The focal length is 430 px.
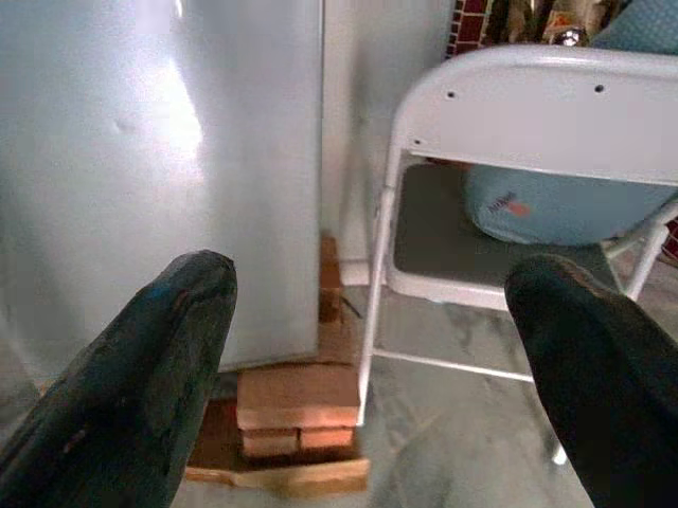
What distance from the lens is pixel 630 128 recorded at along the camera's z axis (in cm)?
47.4

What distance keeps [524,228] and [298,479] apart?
0.58 meters

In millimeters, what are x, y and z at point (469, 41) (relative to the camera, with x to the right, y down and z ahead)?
(261, -417, 852)

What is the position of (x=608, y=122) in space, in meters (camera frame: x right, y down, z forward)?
(0.298, -0.142, 0.471)

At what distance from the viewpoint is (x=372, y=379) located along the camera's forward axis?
0.94 m

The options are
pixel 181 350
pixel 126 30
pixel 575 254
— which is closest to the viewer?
pixel 181 350

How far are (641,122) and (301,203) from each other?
395mm

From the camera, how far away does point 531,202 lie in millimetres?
634

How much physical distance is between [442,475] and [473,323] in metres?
0.41

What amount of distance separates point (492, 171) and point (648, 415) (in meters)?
0.58

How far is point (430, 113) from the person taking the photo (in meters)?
0.51

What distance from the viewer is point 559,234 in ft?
2.29

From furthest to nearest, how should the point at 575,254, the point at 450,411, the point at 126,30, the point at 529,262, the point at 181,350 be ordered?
the point at 450,411, the point at 575,254, the point at 126,30, the point at 529,262, the point at 181,350

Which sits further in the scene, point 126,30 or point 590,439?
point 126,30

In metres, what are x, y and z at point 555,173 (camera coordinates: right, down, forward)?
(0.282, -0.101, 0.556)

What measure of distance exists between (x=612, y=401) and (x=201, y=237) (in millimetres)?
523

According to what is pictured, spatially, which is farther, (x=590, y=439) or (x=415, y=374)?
(x=415, y=374)

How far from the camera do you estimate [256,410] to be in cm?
68.2

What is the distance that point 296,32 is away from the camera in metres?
0.42

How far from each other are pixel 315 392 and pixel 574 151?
0.52 metres

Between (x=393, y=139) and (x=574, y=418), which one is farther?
(x=393, y=139)

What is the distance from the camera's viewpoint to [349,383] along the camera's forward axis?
28.79 inches

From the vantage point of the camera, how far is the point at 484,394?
0.94 metres
